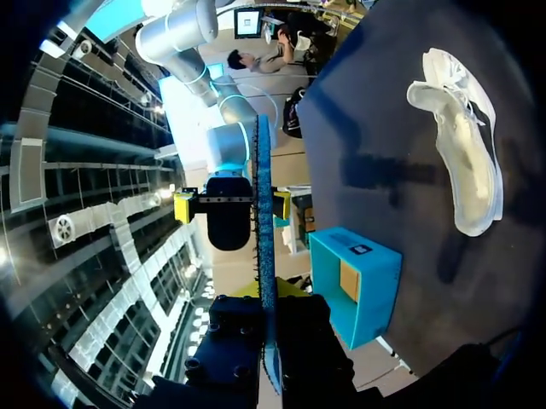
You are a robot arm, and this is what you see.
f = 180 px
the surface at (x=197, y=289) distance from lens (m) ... 5.92
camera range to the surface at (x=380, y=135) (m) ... 0.38
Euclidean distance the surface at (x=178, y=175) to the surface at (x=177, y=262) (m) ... 3.11
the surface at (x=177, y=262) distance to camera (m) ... 5.33
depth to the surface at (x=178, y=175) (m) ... 5.94
